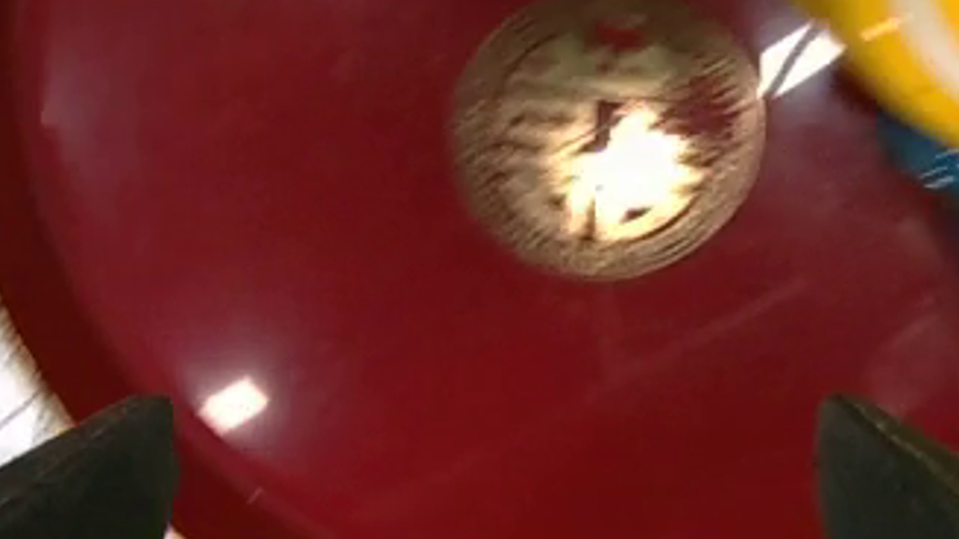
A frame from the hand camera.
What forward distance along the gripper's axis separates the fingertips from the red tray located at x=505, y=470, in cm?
7.7 cm.

